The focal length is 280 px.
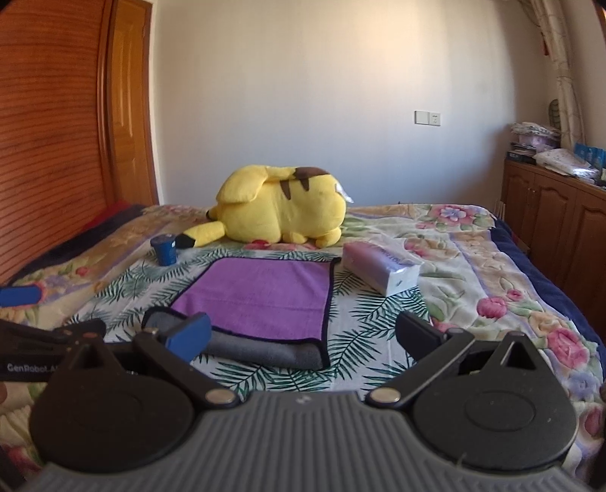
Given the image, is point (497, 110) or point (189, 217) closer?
point (189, 217)

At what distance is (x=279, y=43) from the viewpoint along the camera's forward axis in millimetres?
1400

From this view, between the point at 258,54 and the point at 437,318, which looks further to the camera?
the point at 258,54

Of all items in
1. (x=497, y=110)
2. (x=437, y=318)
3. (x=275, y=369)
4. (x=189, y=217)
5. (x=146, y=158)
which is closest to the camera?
(x=275, y=369)

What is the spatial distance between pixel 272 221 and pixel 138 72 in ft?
5.56

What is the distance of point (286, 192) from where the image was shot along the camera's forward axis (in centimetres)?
76.5

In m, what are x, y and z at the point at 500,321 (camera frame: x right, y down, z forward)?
(0.364, 0.136, 0.416)

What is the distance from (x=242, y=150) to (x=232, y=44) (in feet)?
2.48

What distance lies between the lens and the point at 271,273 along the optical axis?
57.4 centimetres

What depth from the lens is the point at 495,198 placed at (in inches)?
60.49

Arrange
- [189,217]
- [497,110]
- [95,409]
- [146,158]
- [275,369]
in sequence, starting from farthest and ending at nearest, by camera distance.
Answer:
[146,158], [497,110], [189,217], [275,369], [95,409]

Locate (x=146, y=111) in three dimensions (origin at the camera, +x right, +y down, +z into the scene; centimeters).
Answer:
(-111.6, -97.2, 159.1)

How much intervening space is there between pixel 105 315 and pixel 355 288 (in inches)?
19.21

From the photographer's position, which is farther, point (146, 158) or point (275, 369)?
point (146, 158)

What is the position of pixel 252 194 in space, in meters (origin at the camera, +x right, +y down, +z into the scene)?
(-0.138, -0.145, 0.739)

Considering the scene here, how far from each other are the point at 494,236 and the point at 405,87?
1.11 meters

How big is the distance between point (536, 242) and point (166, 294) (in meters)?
1.64

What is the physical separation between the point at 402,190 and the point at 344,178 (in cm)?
37.5

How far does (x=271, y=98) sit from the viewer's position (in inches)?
61.18

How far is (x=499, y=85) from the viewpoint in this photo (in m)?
1.24

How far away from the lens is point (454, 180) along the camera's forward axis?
1.56 metres

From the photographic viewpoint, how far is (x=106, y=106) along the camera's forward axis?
76.1 centimetres

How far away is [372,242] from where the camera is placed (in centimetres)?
57.1
